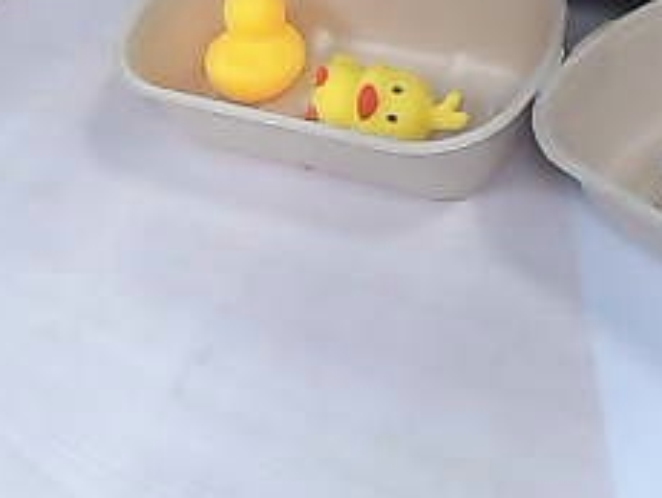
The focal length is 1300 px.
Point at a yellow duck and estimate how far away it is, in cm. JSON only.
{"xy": [254, 59], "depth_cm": 57.5}
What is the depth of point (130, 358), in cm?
50.6
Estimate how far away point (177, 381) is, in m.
0.49
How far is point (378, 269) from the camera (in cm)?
50.9
